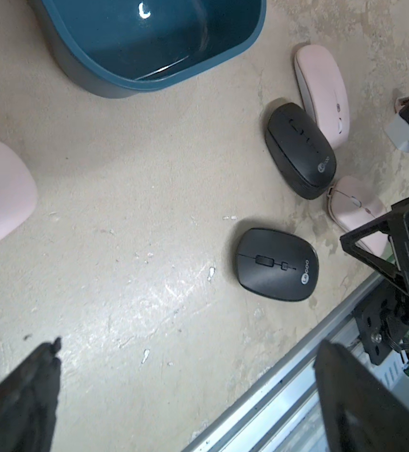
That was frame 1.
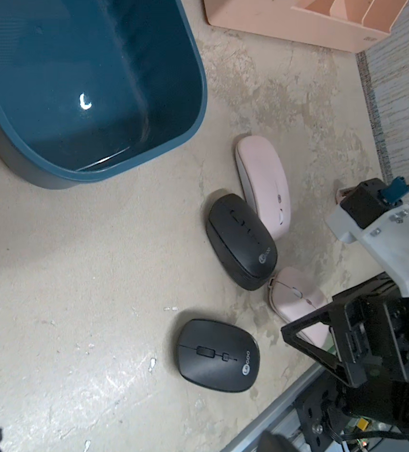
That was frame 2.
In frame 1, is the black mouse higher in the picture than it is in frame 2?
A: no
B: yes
B
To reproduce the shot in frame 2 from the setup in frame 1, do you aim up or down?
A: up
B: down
A
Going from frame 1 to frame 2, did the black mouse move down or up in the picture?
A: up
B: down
B
